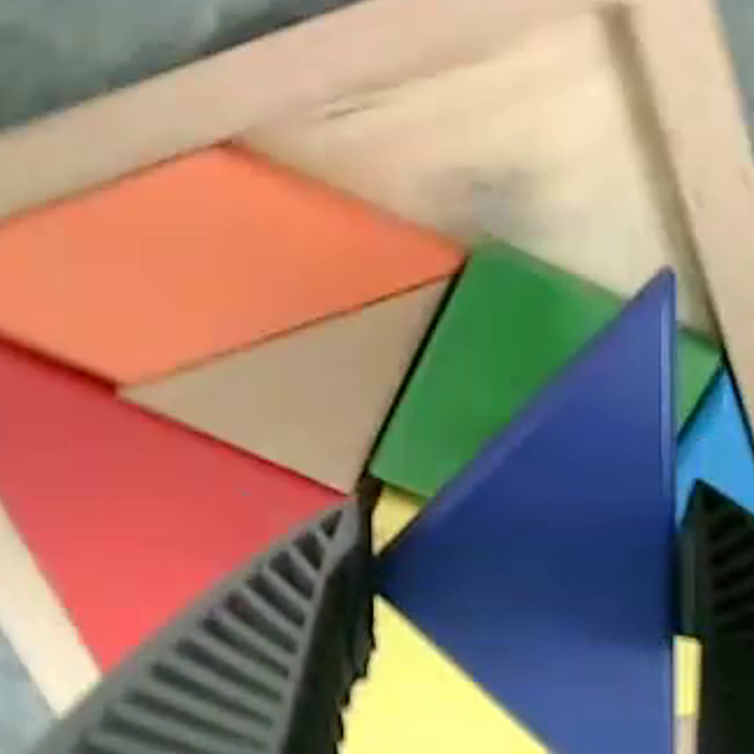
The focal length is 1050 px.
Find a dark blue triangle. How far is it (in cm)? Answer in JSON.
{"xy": [534, 571], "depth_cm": 11.0}
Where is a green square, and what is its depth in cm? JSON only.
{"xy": [518, 321], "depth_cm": 12.8}
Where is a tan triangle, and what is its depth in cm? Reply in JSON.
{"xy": [302, 397], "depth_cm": 13.5}
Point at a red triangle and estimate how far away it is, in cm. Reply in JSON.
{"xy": [135, 509], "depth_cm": 13.9}
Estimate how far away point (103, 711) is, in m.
0.083
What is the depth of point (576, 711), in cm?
11.2
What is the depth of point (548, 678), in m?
0.112
